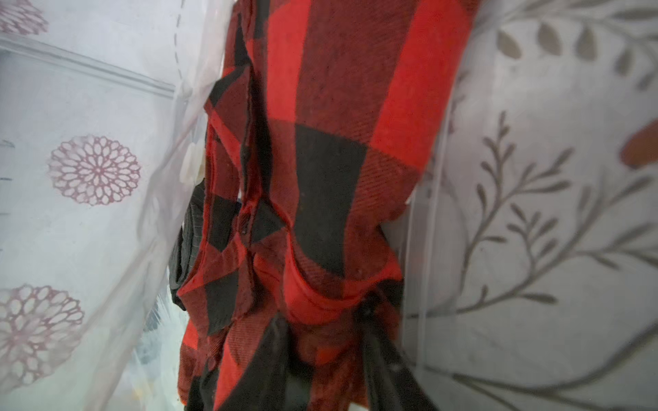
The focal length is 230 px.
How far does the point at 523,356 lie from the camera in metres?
0.063

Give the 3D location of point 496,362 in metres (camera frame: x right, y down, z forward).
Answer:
(0.050, 0.045, 0.068)

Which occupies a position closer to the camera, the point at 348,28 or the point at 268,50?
the point at 348,28

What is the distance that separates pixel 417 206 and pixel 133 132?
0.828 metres

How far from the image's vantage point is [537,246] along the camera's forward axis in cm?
6.2

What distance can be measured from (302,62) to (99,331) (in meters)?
0.845

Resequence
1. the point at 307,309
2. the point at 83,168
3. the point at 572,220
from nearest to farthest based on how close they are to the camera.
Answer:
the point at 572,220 < the point at 307,309 < the point at 83,168

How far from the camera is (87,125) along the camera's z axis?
591 mm

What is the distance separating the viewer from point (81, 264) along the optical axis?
57.3cm

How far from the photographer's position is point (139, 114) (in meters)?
0.659

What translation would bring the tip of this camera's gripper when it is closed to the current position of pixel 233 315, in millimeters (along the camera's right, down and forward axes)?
(-50, 6, 27)

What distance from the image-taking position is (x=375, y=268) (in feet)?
0.258

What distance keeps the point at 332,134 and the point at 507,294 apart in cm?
6.8

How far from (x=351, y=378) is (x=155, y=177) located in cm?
79.1

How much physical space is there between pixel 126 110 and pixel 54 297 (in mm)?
466

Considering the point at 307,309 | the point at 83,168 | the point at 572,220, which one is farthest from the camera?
the point at 83,168

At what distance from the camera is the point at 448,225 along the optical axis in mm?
80

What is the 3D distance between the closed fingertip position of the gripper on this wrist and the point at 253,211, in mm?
64

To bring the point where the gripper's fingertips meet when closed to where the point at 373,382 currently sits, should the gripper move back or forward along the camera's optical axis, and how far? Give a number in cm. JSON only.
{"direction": "back", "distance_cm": 1.8}

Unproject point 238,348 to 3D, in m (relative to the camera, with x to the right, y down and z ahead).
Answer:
(-0.044, 0.069, 0.115)

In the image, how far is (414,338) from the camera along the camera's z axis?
0.288 feet

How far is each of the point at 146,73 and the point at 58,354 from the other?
2.251 feet

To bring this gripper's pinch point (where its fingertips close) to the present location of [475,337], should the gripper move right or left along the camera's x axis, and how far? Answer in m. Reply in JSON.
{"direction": "right", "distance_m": 0.046}

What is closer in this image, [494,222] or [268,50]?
[494,222]

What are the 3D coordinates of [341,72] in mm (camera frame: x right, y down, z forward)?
(5, -36, 70)

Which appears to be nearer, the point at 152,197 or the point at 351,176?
the point at 351,176

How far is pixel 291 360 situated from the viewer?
3.41 inches
